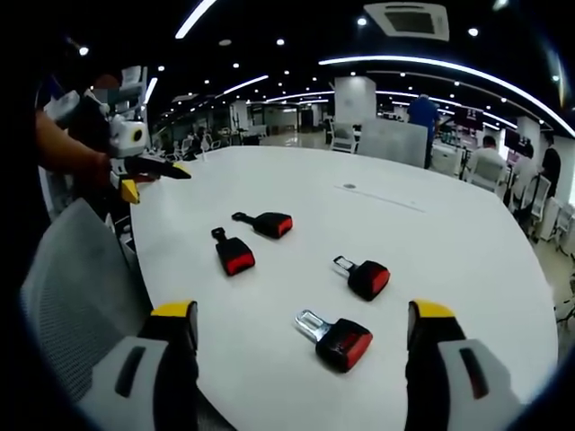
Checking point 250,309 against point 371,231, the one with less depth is point 250,309.
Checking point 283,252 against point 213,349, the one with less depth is point 213,349.
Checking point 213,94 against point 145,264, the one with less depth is point 145,264.
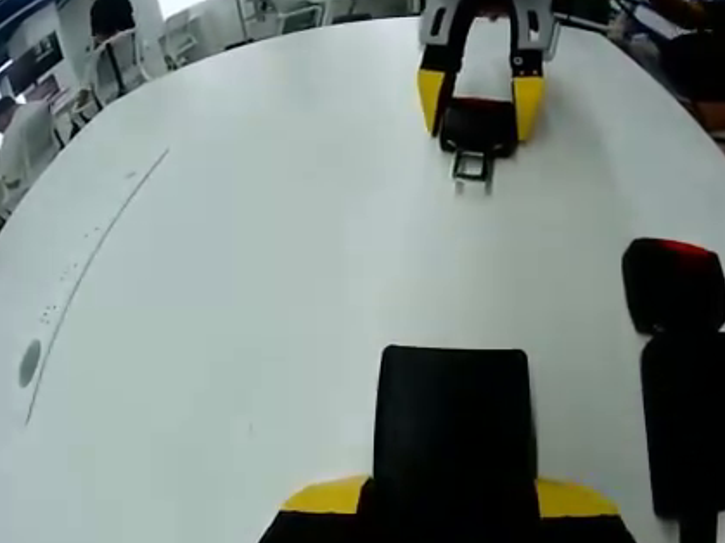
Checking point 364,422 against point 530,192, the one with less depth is point 364,422.
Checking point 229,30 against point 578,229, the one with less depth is point 578,229.
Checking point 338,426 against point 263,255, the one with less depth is point 338,426.
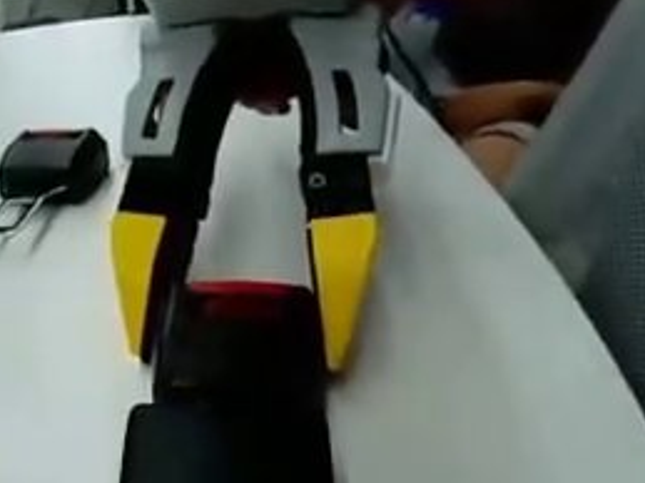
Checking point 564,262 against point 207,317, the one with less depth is point 207,317.
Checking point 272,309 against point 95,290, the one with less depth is point 272,309.
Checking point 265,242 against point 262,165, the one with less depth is point 265,242.
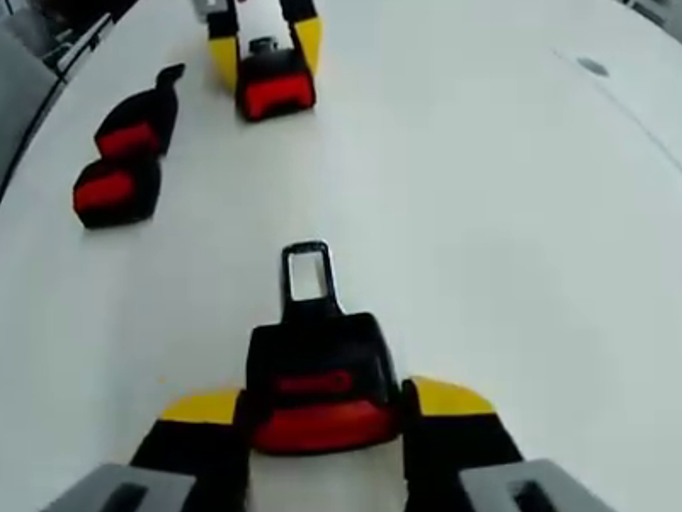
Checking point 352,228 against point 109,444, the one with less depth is point 109,444.
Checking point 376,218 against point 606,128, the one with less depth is point 376,218.
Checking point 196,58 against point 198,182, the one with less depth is point 198,182.
